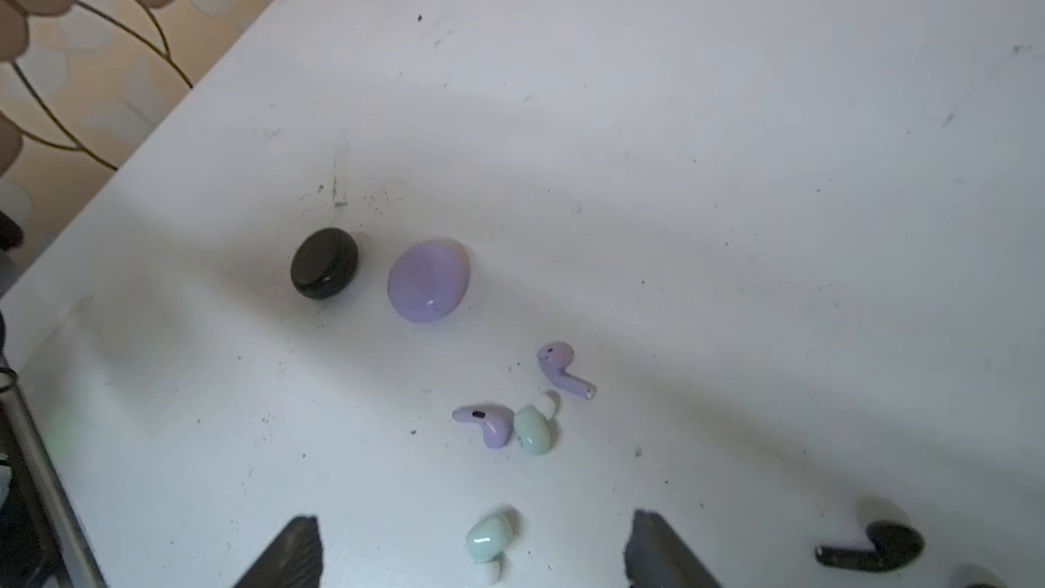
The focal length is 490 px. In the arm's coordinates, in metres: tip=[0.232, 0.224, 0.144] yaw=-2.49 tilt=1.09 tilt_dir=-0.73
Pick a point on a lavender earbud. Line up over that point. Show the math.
Lavender earbud: at (556, 354)
Spot straight below the gripper: (586, 580)
Offset right in the picture ≈ -0.001 m
Offset up in the picture ≈ 0.090 m
Picture right, in the arm's axes = (cos(yaw), sin(yaw)) = (cos(-2.49), sin(-2.49)) = (-0.795, -0.606)
Picture up, in the arm's axes = (-sin(yaw), cos(yaw)) = (0.606, -0.795)
Move = offset right × picture right + offset up × picture up = -0.001 × (-0.795, -0.606) + 0.090 × (0.606, -0.795) = (0.055, -0.071) m
Goal = tip + move = (0.232, 0.224) + (0.055, -0.071) = (0.287, 0.153) m
Length of the move = √(0.055² + (-0.071)²) = 0.090 m
Already lined up (within 0.02 m)? 0.090 ≥ 0.02, so no
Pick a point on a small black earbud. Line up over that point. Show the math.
Small black earbud: at (899, 544)
Spot straight below the gripper: (586, 580)
Offset right in the picture ≈ 0.109 m
Offset up in the picture ≈ 0.006 m
Picture right, in the arm's axes = (cos(yaw), sin(yaw)) = (cos(-2.49), sin(-2.49)) = (-0.795, -0.606)
Picture up, in the arm's axes = (-sin(yaw), cos(yaw)) = (0.606, -0.795)
Move = offset right × picture right + offset up × picture up = 0.109 × (-0.795, -0.606) + 0.006 × (0.606, -0.795) = (-0.083, -0.071) m
Goal = tip + move = (0.232, 0.224) + (-0.083, -0.071) = (0.149, 0.153) m
Length of the move = √((-0.083)² + (-0.071)²) = 0.109 m
Already lined up (within 0.02 m)? 0.109 ≥ 0.02, so no
